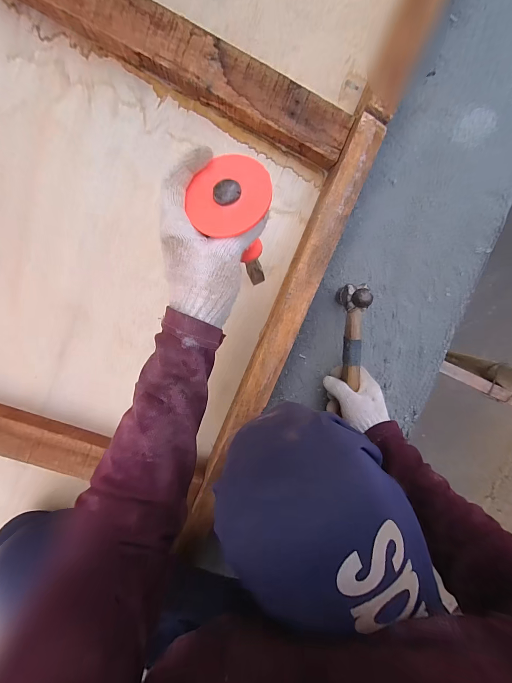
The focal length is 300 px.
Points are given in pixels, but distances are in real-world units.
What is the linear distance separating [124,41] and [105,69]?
4.9 cm

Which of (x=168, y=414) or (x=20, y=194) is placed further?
(x=20, y=194)

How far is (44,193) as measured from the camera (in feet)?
1.31

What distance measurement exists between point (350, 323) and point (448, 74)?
0.43 metres

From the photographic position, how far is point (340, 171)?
378 mm

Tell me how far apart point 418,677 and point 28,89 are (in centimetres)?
65.6

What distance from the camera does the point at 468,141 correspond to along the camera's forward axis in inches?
19.31

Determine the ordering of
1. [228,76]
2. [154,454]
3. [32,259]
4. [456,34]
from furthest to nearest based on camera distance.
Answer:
[456,34]
[32,259]
[228,76]
[154,454]

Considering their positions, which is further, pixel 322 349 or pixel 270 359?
pixel 322 349

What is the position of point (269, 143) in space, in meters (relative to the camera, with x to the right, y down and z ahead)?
(0.019, -0.274, 0.416)

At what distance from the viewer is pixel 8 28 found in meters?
0.37

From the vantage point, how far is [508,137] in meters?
0.49

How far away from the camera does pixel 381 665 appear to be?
17.3 centimetres

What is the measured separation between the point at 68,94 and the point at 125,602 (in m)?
0.55

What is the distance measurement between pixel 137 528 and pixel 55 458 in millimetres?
255

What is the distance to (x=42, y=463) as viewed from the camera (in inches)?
16.76

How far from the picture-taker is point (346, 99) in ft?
1.38

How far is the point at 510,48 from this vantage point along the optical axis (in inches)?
18.61

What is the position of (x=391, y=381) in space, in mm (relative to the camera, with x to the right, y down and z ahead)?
(239, 70, 530)

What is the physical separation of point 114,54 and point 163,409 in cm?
44.8

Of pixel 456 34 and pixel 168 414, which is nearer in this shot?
pixel 168 414

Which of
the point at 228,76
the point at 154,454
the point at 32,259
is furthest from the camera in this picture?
the point at 32,259

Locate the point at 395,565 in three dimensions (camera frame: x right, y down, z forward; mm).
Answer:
(85, 137, 184)
